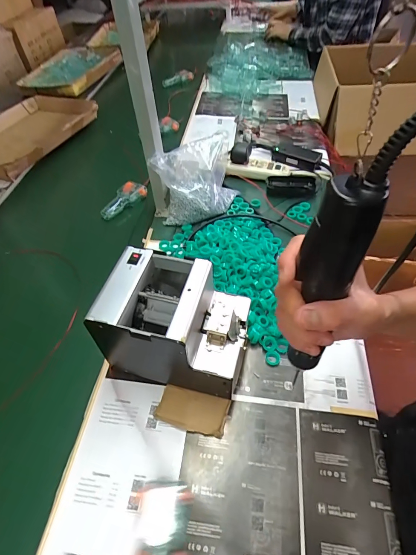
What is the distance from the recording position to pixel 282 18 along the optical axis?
133.0 cm

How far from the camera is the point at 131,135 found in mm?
882

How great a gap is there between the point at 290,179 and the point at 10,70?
1323mm

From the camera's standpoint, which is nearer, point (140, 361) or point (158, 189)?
point (140, 361)

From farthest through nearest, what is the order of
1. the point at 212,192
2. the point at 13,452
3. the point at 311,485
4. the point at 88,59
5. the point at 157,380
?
the point at 88,59 > the point at 13,452 > the point at 212,192 > the point at 157,380 > the point at 311,485

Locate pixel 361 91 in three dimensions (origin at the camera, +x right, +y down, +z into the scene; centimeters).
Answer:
(39.0, -47.3, 83.5)

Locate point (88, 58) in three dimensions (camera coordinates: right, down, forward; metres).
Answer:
(-0.459, -0.840, 1.259)

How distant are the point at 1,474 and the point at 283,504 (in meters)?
0.668

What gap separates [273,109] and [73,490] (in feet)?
3.505

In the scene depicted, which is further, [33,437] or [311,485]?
[33,437]

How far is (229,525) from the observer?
377 millimetres

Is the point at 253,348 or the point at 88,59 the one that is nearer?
the point at 253,348

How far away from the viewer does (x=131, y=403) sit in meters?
0.464

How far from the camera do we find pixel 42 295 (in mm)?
830

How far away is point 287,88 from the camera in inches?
42.08

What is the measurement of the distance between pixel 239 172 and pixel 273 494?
2.107 feet

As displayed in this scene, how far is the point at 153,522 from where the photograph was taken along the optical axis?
0.384 metres

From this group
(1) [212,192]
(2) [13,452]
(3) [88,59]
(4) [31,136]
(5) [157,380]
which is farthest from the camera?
(3) [88,59]

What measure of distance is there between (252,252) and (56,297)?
53.7 cm

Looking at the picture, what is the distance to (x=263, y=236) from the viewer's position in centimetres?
65.5

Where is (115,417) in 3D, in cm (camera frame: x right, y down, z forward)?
(-12.7, 19.2, 45.2)

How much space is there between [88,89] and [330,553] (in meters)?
1.371

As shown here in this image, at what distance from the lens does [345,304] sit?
25.1 centimetres
